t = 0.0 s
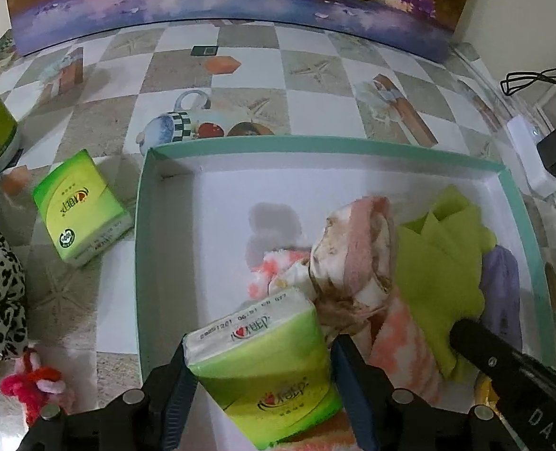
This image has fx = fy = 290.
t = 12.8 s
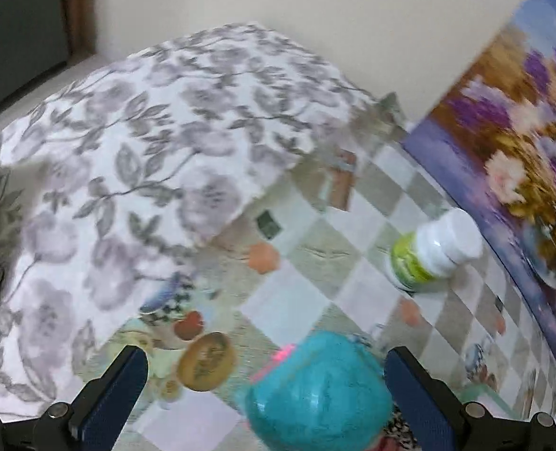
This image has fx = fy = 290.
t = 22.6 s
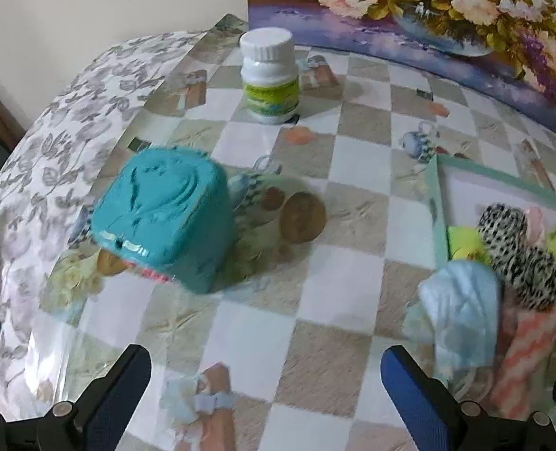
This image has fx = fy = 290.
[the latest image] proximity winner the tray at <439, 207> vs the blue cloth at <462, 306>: blue cloth
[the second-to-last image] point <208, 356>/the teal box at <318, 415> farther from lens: point <208, 356>
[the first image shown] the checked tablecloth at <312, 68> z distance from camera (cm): 24.9
